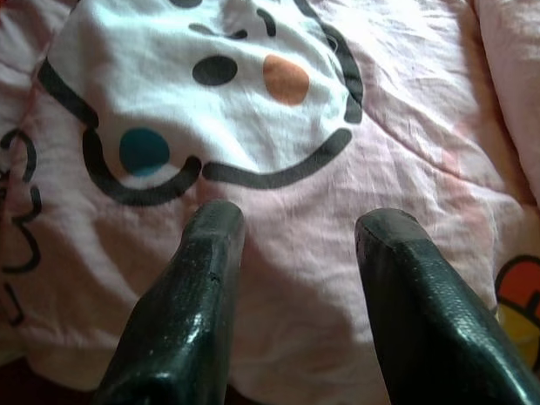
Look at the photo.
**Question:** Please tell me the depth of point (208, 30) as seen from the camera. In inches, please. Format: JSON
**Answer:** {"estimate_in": 8.0}

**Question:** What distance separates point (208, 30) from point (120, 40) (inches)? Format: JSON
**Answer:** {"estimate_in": 1.9}

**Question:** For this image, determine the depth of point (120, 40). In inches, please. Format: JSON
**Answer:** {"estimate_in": 7.3}

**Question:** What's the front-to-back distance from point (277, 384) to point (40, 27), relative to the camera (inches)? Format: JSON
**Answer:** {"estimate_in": 1.2}

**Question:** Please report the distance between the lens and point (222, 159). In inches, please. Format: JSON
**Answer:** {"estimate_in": 7.0}

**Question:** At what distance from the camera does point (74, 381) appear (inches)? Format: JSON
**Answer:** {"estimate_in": 8.2}

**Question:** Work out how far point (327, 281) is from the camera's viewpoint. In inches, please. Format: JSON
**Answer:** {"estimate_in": 6.8}

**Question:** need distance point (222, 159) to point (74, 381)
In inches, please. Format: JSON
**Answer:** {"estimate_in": 6.3}

